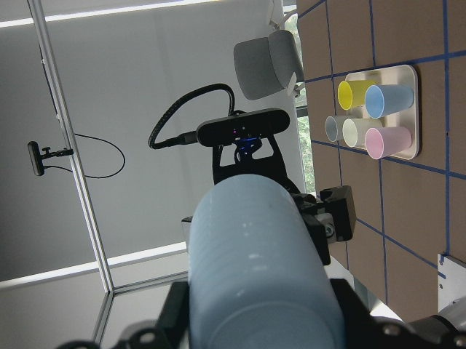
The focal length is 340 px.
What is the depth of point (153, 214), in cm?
235.5
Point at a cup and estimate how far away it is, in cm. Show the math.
Position in the image: (384, 141)
Endpoints: (387, 127), (389, 155)
Size in pixels = sqrt((389 - 387)^2 + (155 - 127)^2) = 28 px
Physical size ≈ 6.5 cm
Distance = focal length * physical size / size in pixels = 340 * 6.5 / 28 = 78.9 cm
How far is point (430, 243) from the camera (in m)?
0.806
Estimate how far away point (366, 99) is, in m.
0.798
